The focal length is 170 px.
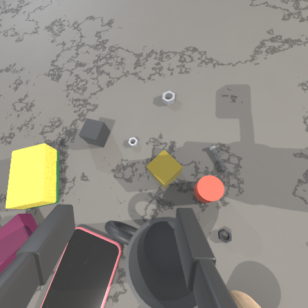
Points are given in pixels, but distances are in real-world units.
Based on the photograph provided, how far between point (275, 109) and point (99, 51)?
13.26 inches

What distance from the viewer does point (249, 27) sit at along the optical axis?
0.32 meters

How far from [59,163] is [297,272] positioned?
0.33 metres

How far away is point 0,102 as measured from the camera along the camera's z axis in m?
0.33

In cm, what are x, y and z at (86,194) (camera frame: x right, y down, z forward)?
(-10.2, 6.1, 24.3)

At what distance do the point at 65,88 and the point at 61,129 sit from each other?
92mm

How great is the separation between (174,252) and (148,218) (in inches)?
1.98

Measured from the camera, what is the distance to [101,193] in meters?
0.24

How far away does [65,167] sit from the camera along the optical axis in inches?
10.28

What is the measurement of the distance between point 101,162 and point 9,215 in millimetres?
164

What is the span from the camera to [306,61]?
11.18 inches

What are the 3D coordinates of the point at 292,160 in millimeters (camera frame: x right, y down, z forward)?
(178, 8, 234)

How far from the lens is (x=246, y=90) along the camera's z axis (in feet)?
0.91

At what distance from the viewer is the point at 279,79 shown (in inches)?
10.94

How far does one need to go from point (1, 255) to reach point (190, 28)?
48.0 cm

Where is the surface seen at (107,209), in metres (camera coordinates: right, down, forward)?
(-0.067, 0.079, 0.233)

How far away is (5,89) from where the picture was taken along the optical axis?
0.34 meters

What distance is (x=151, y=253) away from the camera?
20.6 cm
